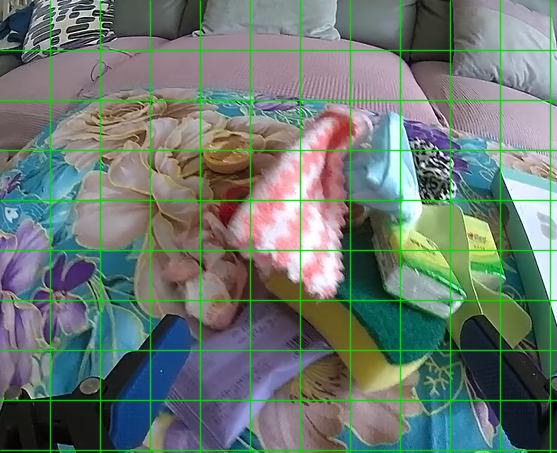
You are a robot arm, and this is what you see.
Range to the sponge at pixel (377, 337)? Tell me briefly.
The depth is 138 mm.
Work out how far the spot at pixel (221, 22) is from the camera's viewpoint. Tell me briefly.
I'd estimate 739 mm.
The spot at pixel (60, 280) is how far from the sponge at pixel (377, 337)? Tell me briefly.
229 mm
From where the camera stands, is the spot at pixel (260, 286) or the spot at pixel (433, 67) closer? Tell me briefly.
The spot at pixel (260, 286) is nearer the lens.
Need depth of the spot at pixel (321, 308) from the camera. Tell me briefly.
Around 161 mm.
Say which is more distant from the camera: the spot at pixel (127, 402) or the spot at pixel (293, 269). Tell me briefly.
The spot at pixel (293, 269) is the farther one.
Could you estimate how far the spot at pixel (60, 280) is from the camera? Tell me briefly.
Looks like 205 mm.
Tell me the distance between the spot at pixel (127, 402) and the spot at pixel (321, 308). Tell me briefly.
Approximately 115 mm.
